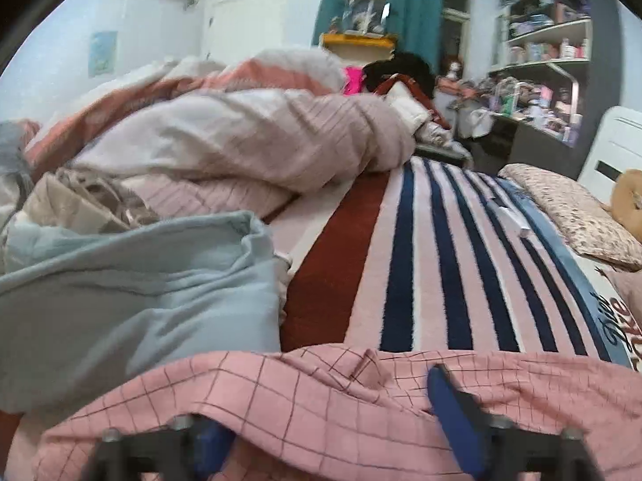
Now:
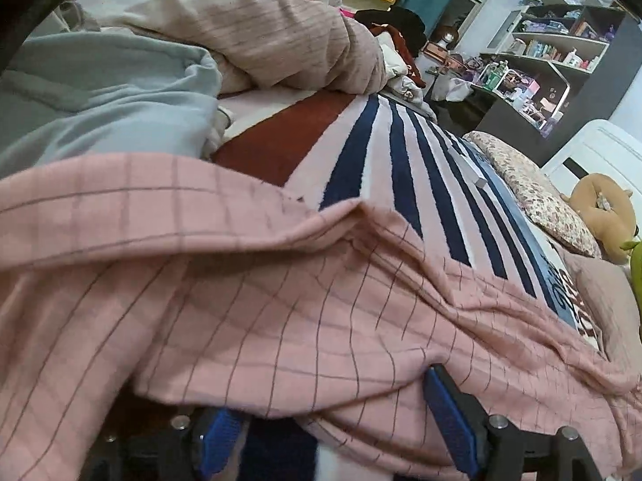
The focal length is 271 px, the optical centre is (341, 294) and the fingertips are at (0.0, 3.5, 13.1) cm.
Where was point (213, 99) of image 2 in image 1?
[271, 263]
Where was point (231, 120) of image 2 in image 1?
[290, 263]
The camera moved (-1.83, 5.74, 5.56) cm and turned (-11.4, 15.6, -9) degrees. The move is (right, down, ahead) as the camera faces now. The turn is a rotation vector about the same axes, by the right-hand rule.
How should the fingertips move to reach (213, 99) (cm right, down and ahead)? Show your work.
Same point in image 1: (271, 263)
Lens distortion: too large to triangulate
Depth ≈ 14.0 cm
Right of the camera ≈ -9.1 cm
Down from the camera ≈ -13.9 cm
From the fingertips = (right, down, depth) - fingertips = (-9.1, -13.9, 14.0) - (0.0, 3.5, 13.1) = (-9.1, -17.4, 0.9) cm
Between the fingers? no
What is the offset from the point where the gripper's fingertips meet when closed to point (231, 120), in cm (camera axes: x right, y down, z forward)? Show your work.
Same point in image 1: (290, 263)
Lens distortion: too large to triangulate
Depth ≈ 19.6 cm
Right of the camera ≈ -10.1 cm
Down from the camera ≈ -15.9 cm
From the fingertips = (right, down, depth) - fingertips = (-10.1, -15.9, 19.6) - (0.0, 3.5, 13.1) = (-10.1, -19.4, 6.5) cm
Between the fingers? no
